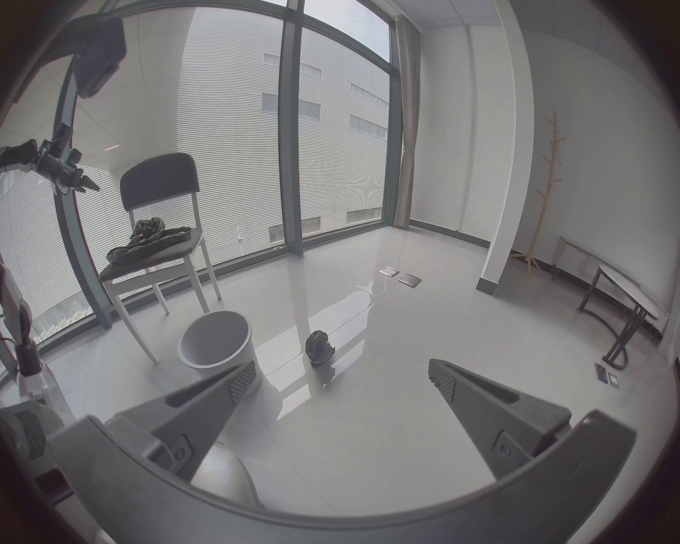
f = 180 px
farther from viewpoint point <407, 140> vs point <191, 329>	point <407, 140>
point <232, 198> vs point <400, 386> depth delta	56 centimeters
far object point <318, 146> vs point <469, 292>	point <318, 146>
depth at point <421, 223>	241 centimeters
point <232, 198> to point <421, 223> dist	230 centimeters
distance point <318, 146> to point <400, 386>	178 centimeters
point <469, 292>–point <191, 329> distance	149 centimeters
